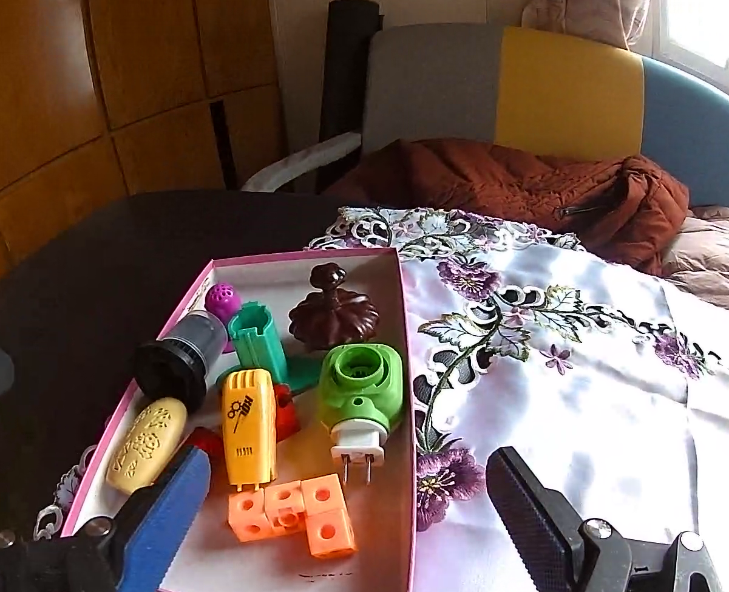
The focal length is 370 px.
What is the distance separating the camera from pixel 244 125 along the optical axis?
122.3cm

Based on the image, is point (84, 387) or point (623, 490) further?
point (84, 387)

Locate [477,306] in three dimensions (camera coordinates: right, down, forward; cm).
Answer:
(10.1, 0.8, 32.6)

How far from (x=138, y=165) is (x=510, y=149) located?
3.261 feet

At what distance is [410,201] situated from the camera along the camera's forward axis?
2.321 ft

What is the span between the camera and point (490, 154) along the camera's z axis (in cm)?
77.6

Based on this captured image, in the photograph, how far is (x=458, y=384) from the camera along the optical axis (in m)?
0.257

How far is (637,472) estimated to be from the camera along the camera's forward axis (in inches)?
7.02

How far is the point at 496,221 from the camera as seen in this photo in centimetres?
42.9

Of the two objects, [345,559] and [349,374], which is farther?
[349,374]

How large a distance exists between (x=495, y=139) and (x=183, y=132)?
2.993 ft

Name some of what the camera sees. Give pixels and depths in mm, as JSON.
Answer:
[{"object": "brown knobbed lid", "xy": [332, 311], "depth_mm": 257}, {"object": "yellow oval case", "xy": [147, 445], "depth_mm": 179}, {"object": "white floral cloth", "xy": [593, 375], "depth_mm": 248}, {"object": "teal holder", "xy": [259, 342], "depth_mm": 215}, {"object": "brown jacket", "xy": [532, 187], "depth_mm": 662}, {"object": "black-and-grey cylinder", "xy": [174, 366], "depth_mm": 216}]

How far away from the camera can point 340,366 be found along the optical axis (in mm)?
212

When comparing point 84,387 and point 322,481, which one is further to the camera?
point 84,387

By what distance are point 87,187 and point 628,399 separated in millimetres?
1135

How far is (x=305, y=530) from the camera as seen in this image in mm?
158

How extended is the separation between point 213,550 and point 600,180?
2.623 feet

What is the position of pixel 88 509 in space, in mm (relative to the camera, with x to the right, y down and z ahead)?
(-164, 120, 148)
